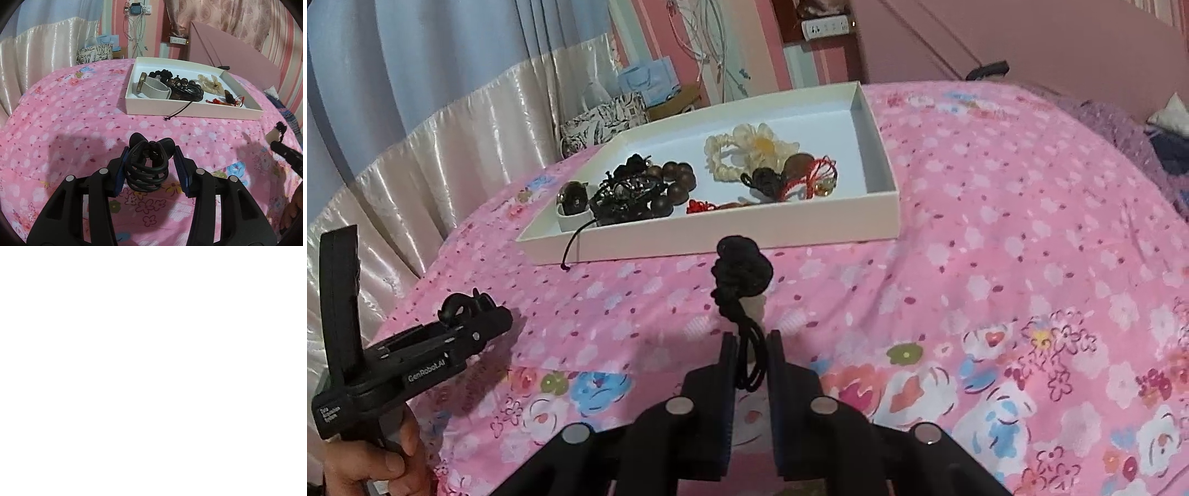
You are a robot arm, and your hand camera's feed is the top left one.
- Check: the bedspread @ (75, 117) nearer than 8cm to camera?
- no
- What depth does the camera see the white tray @ (193, 110) at?
- about 18.7cm
- The bedspread @ (75, 117) from the spot at (186, 111), distance?
- about 19.3cm
- Which one is deeper in the image, the spot at (120, 203) or the spot at (107, 145)?
- the spot at (107, 145)
- How far is the spot at (186, 111) from me, looking through this camera?
- about 18.9cm
